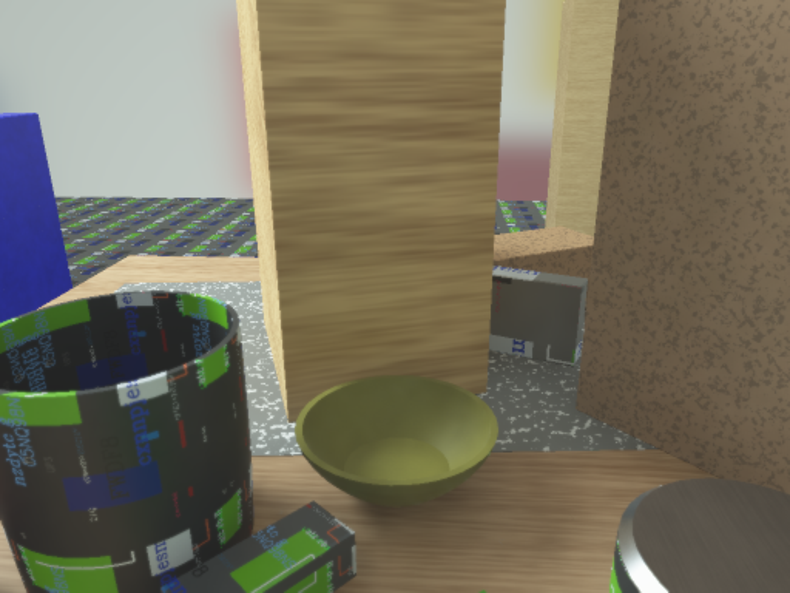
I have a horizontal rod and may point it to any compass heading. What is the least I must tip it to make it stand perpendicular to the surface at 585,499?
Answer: ~90°
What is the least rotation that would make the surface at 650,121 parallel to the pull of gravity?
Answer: ~0°
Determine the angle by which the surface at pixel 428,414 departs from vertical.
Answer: ~40°
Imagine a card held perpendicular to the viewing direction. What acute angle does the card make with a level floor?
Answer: ~70°
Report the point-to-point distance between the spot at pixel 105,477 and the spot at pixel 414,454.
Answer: ~5.7 in
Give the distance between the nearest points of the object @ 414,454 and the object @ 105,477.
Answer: ~0.8 in
